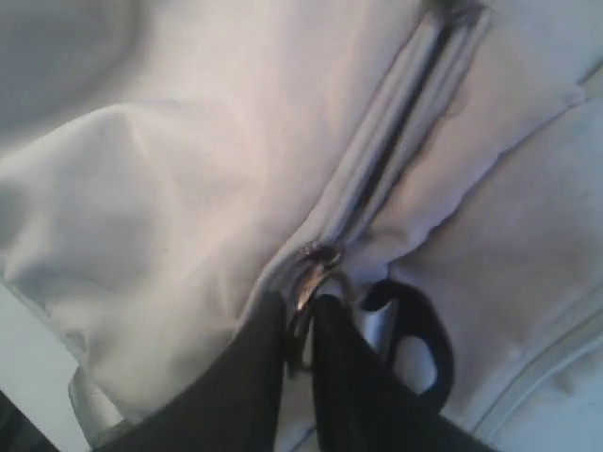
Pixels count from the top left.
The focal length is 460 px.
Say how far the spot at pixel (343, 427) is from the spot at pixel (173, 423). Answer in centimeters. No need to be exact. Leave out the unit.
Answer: 3
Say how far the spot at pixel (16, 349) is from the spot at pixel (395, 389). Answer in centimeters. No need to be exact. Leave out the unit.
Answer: 43
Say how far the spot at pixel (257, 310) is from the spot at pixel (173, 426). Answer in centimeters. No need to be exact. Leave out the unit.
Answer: 4
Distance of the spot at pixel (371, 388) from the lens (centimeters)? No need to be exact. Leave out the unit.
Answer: 8
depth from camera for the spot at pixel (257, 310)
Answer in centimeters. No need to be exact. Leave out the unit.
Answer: 11
